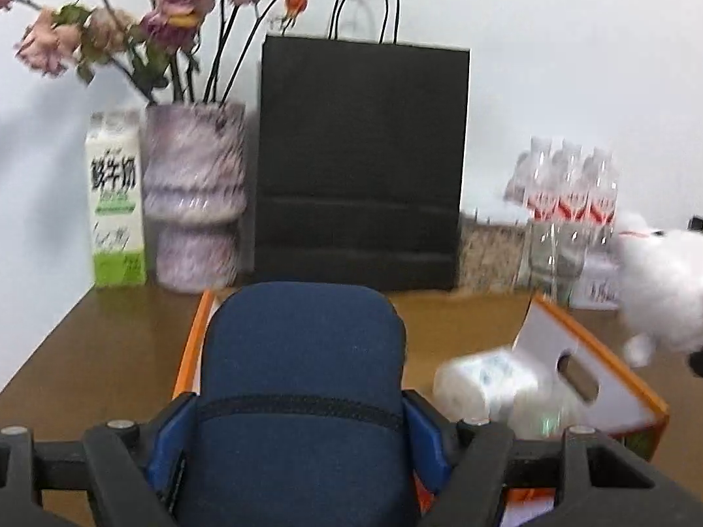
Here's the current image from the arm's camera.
**Based on the photo, is the vase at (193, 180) narrow enough to grip with fingers that open to 0.3 meters? Return JSON.**
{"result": true}

**How far should the vase at (193, 180) move left/right, up/down and forward/back, in the camera's frame, to reach where the milk carton at (114, 145) is? Give it in m. No need to be exact. Count right and up and forward as positive. Return JSON.**
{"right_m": -0.11, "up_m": 0.05, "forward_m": 0.01}

